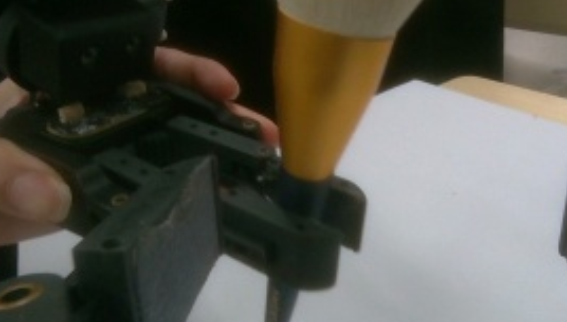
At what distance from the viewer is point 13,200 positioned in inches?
6.25

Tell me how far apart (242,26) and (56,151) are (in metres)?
1.09

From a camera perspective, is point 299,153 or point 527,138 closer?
point 299,153

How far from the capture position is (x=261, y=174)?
0.18 m

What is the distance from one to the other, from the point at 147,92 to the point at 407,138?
33.4 cm

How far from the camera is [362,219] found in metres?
0.15

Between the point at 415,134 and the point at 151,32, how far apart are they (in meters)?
0.35

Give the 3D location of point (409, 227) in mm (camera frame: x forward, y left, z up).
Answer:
(352, -98, -52)

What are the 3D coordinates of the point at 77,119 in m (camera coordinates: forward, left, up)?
(0.180, 0.075, 0.015)

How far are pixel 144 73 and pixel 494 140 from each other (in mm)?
352

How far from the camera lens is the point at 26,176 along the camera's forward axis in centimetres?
15.8

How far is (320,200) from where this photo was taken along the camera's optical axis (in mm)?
142

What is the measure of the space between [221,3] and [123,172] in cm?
108.5

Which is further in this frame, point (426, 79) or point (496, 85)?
point (426, 79)

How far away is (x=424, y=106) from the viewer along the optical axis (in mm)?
537

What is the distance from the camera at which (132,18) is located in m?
0.18

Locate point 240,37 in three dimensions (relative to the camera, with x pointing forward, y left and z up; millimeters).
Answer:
(1208, 109, 320)

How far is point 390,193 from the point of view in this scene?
1.307ft

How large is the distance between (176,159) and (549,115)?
456 millimetres

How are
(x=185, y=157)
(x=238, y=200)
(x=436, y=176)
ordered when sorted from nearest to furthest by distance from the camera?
(x=238, y=200), (x=185, y=157), (x=436, y=176)

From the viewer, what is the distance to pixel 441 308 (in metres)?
0.28

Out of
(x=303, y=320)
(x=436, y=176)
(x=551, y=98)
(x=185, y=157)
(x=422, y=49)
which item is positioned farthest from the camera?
(x=422, y=49)

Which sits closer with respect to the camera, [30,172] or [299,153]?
[299,153]
